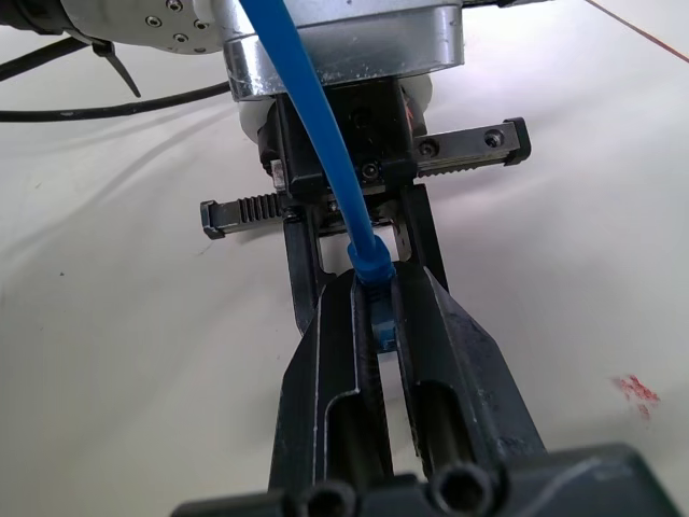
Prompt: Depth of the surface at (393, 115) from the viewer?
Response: 11.6 cm

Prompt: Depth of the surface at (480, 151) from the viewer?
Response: 13.8 cm

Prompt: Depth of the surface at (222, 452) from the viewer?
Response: 15.5 cm

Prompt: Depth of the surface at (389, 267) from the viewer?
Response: 8.6 cm

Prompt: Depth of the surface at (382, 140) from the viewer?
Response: 11.6 cm

